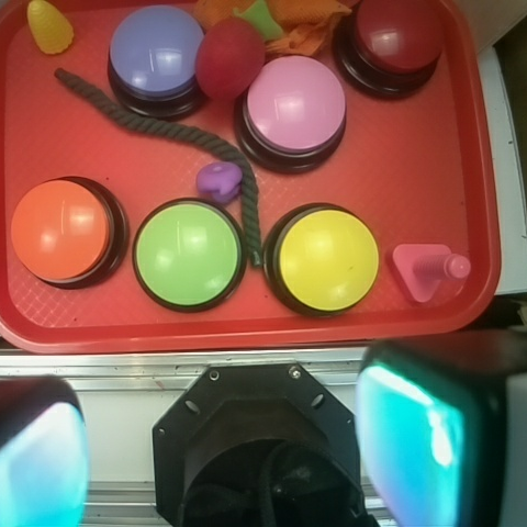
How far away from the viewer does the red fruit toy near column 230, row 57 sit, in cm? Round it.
roughly 23 cm
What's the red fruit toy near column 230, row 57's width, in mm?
roughly 42 mm
